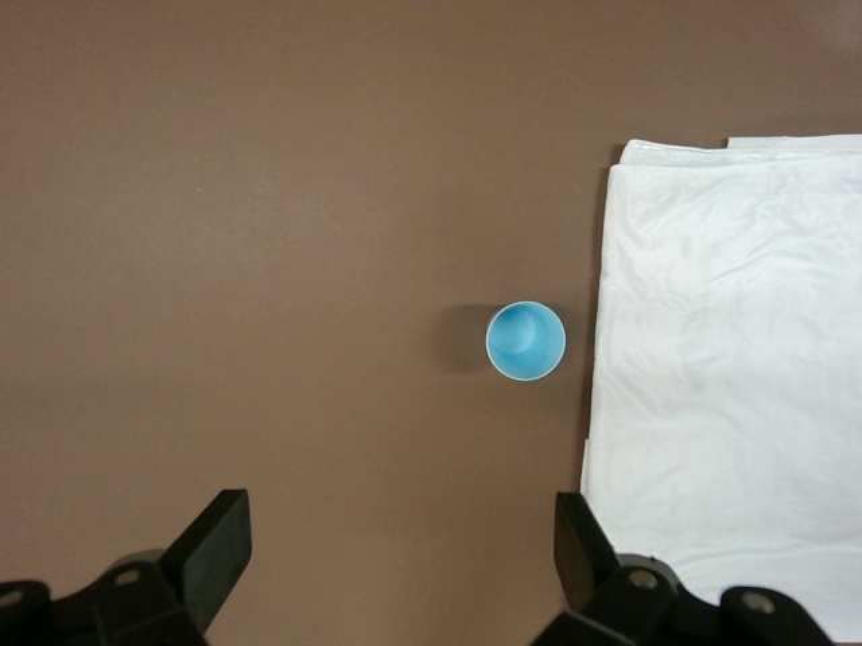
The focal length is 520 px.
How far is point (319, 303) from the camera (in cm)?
57.5
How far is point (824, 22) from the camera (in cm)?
54.9
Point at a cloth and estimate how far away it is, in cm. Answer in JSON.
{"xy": [722, 458], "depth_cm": 59.2}
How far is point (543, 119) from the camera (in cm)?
55.6
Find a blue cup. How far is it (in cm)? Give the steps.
Location: (525, 339)
Opposite edges: (486, 341), (565, 341)
Size in pixels = 565 - 486 = 79 px
True size ≈ 8.2 cm
Depth = focal length * true size / size in pixels = 520 * 8.2 / 79 = 54.0 cm
